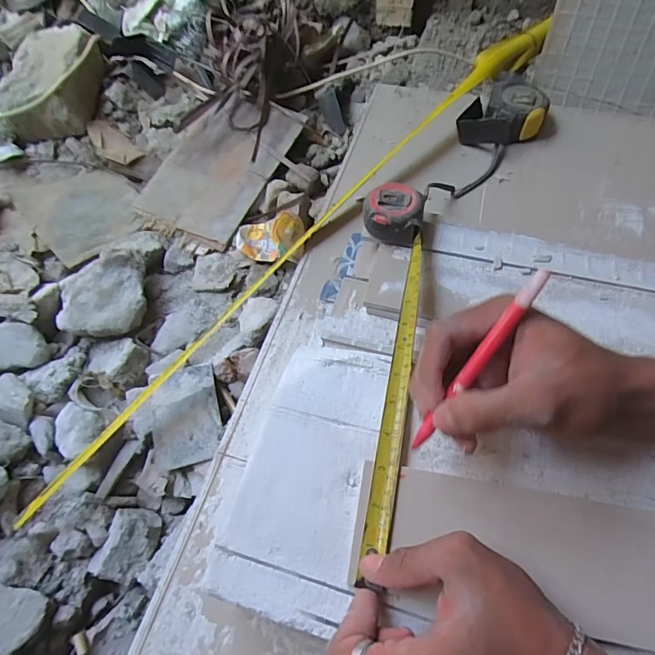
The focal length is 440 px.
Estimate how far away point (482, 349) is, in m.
0.26
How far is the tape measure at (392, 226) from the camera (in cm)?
37.8
